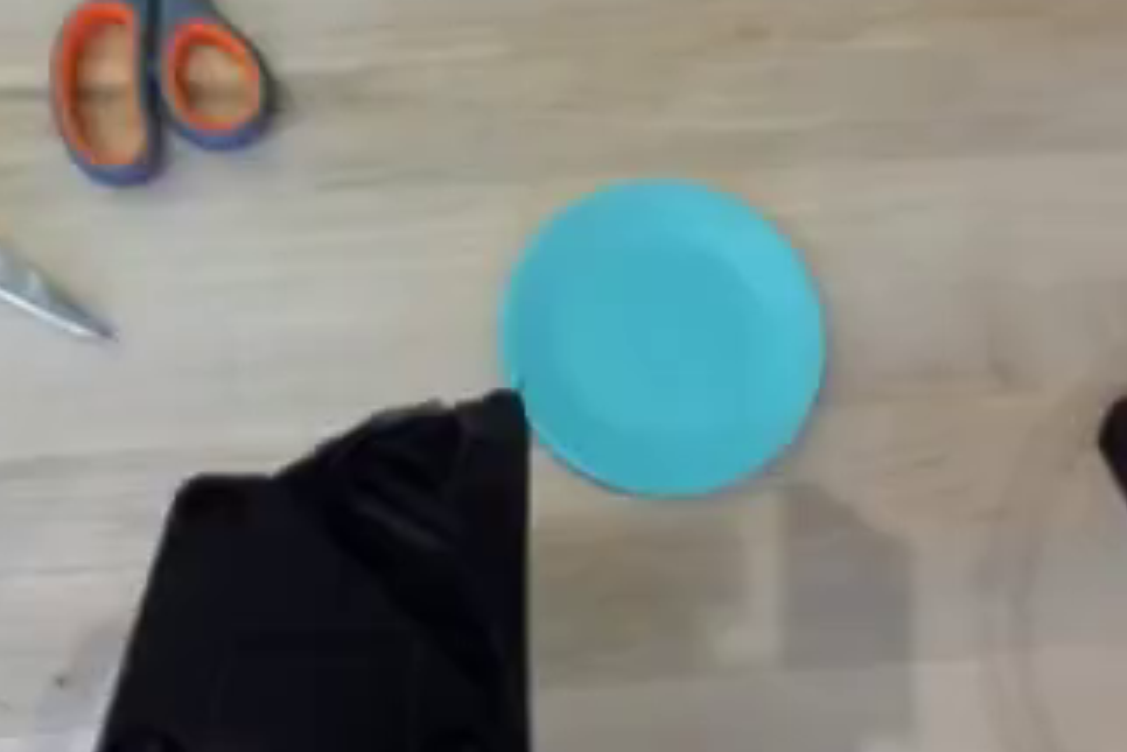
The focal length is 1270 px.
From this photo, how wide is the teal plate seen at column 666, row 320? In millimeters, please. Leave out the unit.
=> 114
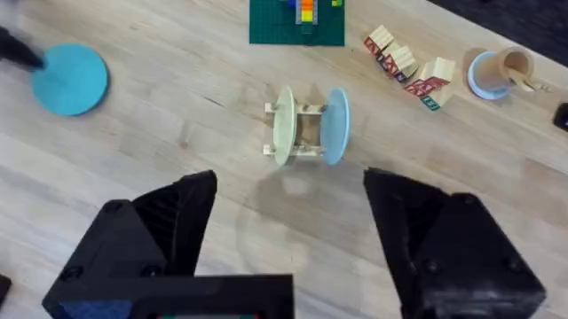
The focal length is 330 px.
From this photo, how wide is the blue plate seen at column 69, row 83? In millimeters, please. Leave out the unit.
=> 104
